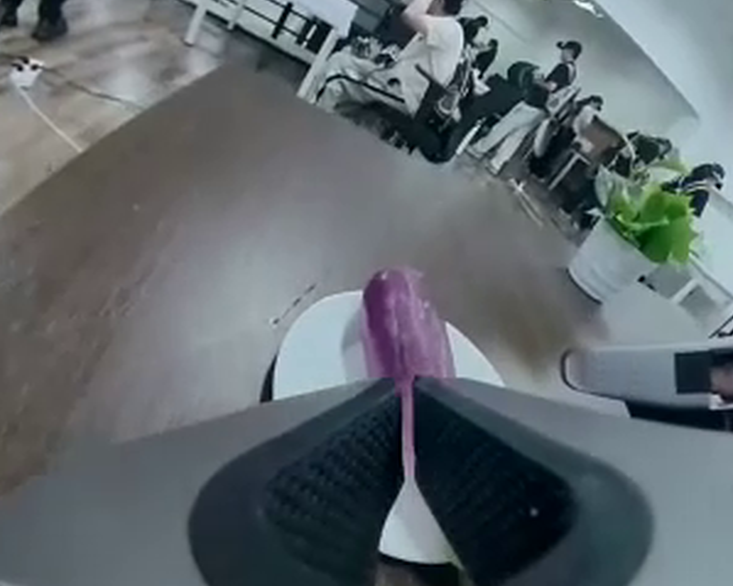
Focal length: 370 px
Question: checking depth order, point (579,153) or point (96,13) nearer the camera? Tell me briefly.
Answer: Point (96,13) is nearer the lens.

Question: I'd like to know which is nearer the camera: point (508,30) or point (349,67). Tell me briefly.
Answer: The closer one is point (349,67).

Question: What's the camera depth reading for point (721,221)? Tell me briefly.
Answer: Its depth is about 10.1 ft.

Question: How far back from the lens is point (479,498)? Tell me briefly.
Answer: I'd say 0.3 ft.

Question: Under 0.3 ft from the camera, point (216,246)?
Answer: Nope

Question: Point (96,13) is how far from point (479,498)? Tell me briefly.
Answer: 10.0 ft

